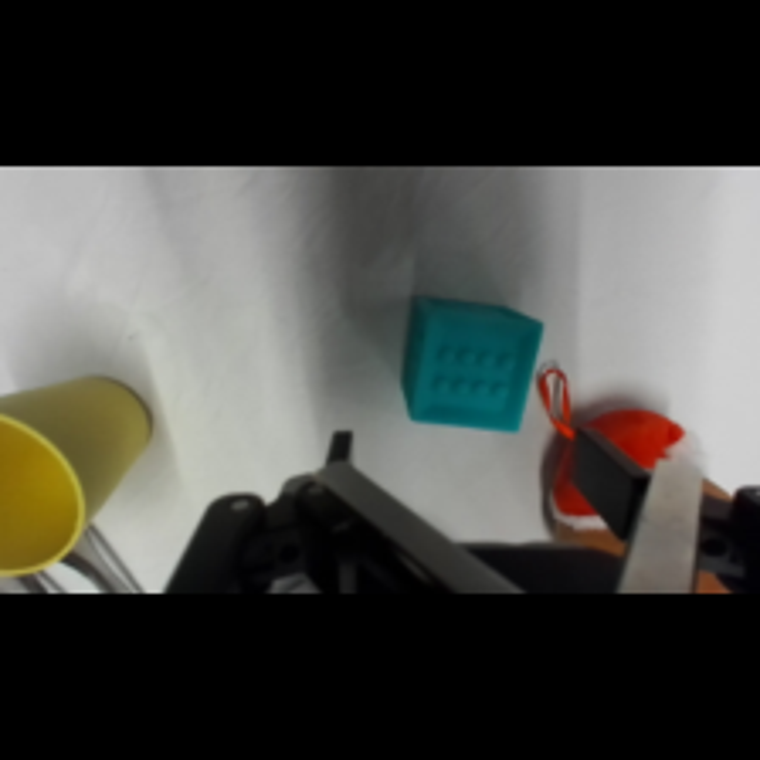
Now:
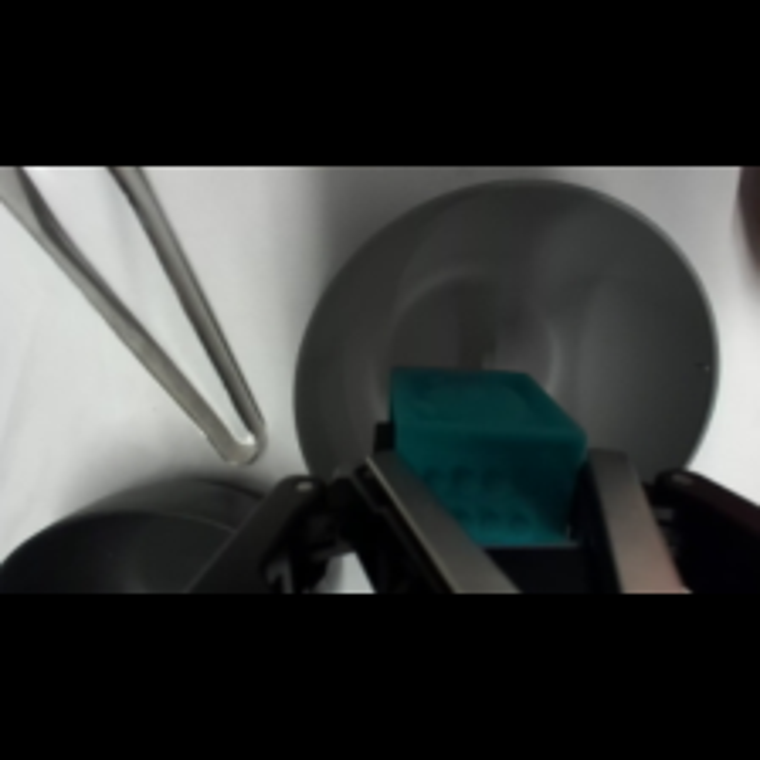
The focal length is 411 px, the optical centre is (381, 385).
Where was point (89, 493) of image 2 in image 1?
out of view
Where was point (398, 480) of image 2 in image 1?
on the gripper
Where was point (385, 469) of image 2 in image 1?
on the gripper
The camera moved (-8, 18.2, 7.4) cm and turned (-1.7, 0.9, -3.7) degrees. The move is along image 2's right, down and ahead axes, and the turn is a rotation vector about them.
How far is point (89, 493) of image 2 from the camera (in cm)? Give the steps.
Same point in image 1: out of view, so can't triangulate
Depth ~ 24.7 cm
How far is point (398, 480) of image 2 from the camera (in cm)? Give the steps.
Same point in image 1: it moves with the camera, so can't triangulate
Depth ~ 9.8 cm
